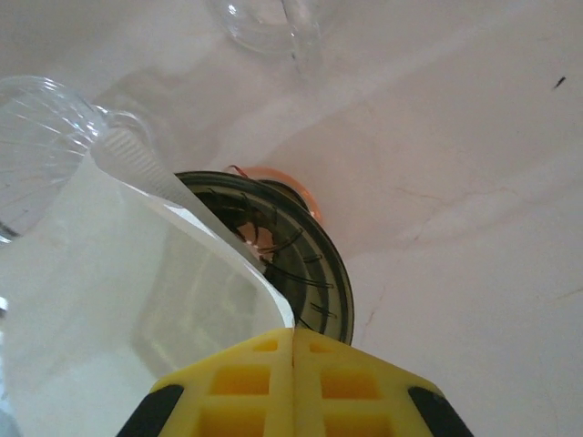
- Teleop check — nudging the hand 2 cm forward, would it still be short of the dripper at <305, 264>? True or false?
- True
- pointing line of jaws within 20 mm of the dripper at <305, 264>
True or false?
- True
